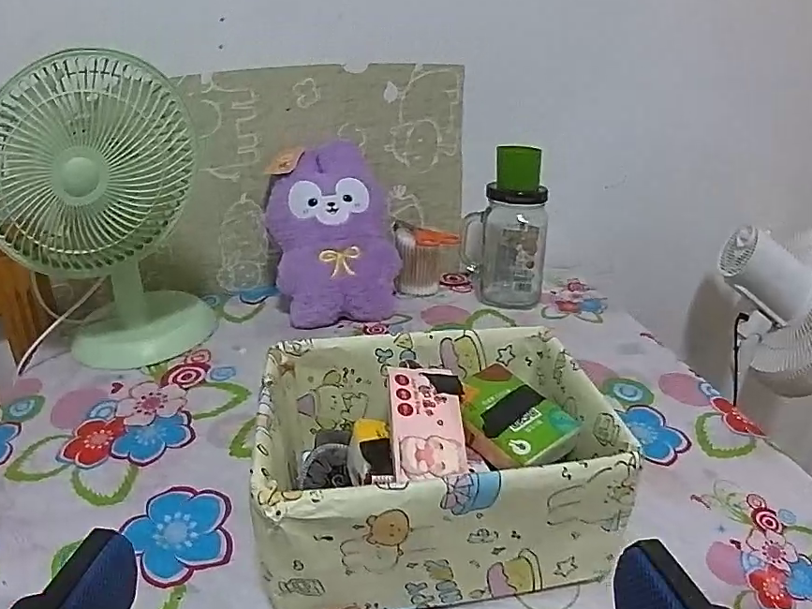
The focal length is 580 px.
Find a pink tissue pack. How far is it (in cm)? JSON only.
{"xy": [425, 433], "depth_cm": 30.3}
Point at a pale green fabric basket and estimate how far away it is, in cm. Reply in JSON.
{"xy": [442, 541], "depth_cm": 26.9}
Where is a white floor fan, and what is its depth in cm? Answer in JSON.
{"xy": [797, 306], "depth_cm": 68.9}
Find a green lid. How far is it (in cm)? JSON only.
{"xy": [520, 169], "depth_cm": 59.5}
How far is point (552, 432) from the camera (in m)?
0.31
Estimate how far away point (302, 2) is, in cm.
58.1
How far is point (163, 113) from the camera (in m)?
0.44
